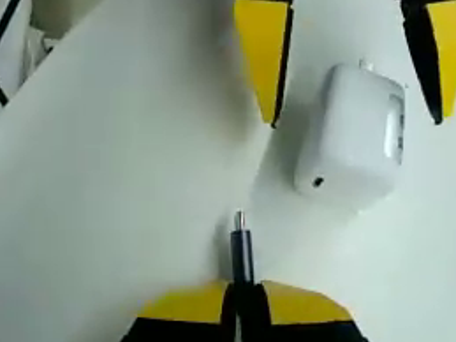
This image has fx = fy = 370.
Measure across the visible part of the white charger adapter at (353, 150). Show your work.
Physical span ≈ 5.6 cm
Edge pixels: (338, 203), (376, 72)
Span in the image = √((376 − 338)² + (203 − 72)²) = 136 px
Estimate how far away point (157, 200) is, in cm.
14.6
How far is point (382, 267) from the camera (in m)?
0.145
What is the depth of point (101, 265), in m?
0.127
